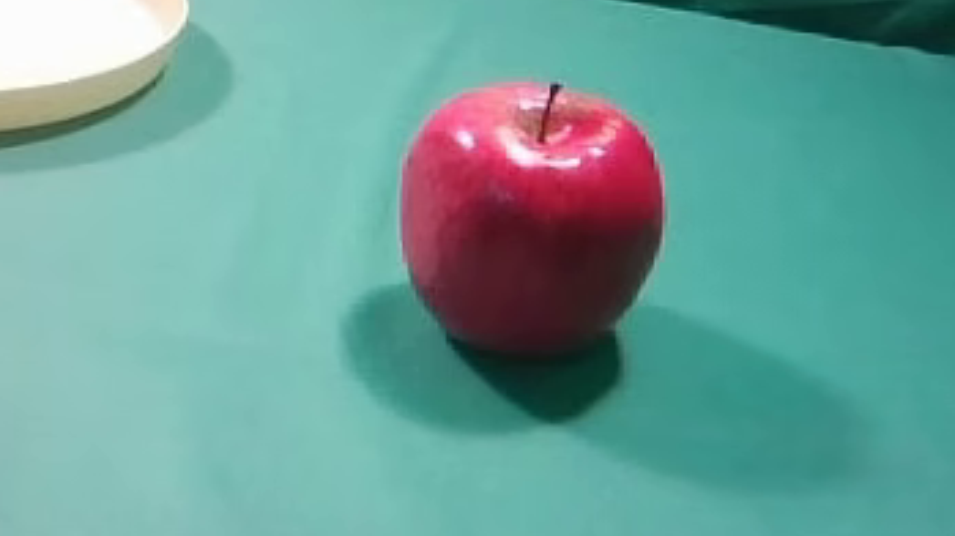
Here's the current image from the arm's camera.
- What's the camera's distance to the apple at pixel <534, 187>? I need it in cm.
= 37
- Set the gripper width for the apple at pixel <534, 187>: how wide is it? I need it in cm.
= 8
